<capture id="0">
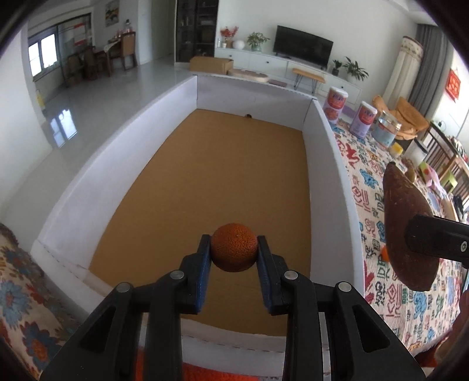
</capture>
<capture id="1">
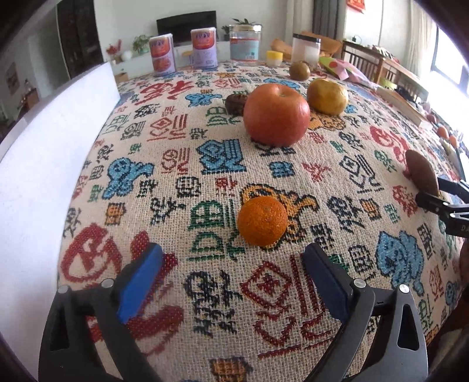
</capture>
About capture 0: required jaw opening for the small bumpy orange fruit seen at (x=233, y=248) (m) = 0.028
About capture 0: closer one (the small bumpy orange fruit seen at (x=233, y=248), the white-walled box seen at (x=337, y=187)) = small bumpy orange fruit
